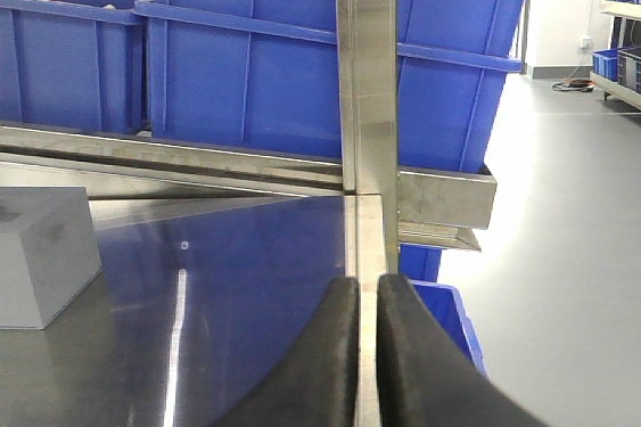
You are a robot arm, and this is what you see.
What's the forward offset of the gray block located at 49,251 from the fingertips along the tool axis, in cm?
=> 28.5
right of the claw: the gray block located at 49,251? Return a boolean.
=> false
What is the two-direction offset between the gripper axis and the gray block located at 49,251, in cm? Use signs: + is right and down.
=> -23.6, 14.0
